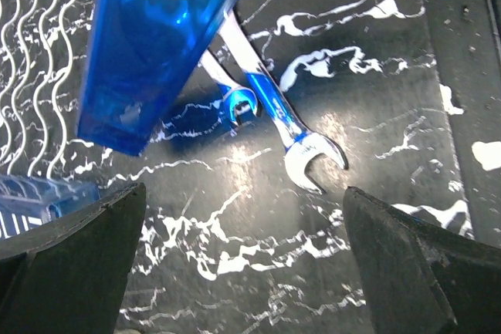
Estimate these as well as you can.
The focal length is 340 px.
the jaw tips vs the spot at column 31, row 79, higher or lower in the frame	lower
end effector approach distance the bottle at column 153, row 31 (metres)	0.08
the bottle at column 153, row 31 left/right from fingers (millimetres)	left 47
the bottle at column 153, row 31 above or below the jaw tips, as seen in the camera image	above
